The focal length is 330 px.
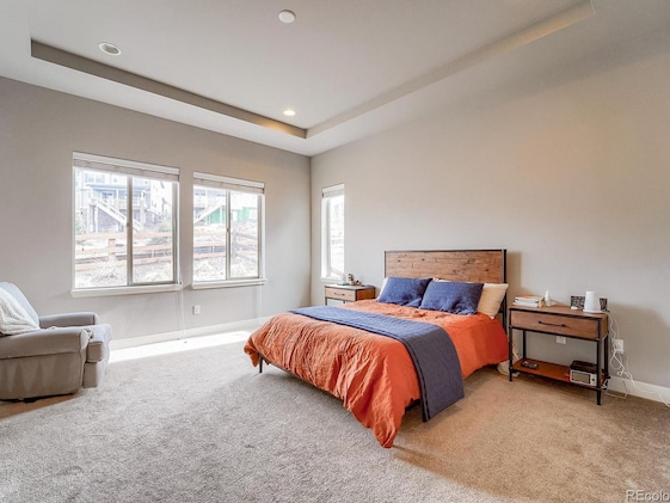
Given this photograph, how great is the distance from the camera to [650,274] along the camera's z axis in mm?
2728

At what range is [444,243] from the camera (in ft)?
13.1

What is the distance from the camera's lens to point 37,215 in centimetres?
329

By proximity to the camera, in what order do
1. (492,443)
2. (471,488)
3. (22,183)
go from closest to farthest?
(471,488) → (492,443) → (22,183)

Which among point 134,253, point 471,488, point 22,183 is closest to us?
point 471,488

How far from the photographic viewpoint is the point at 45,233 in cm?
334

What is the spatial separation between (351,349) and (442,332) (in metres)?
0.76

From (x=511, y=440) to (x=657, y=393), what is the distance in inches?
60.5

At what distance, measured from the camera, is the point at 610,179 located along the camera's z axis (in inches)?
114

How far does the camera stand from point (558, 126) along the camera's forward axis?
3161 mm

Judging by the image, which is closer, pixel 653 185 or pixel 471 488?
pixel 471 488

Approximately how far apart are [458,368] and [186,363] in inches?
104

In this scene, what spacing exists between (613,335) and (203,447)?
3288 mm

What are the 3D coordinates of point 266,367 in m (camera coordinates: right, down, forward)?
(-0.70, 1.18, 3.32)

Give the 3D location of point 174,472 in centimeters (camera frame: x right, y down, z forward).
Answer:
(-86, 118, 172)

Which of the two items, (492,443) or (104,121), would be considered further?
(104,121)

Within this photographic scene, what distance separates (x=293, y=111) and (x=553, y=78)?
281 centimetres

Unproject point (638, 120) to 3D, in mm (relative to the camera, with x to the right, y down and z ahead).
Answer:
(2445, -1062, 2773)

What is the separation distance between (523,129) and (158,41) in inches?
138

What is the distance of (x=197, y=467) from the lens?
5.79 ft

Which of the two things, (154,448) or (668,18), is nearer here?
(154,448)

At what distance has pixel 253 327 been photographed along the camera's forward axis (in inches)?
195

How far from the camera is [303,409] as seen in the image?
2.45 meters
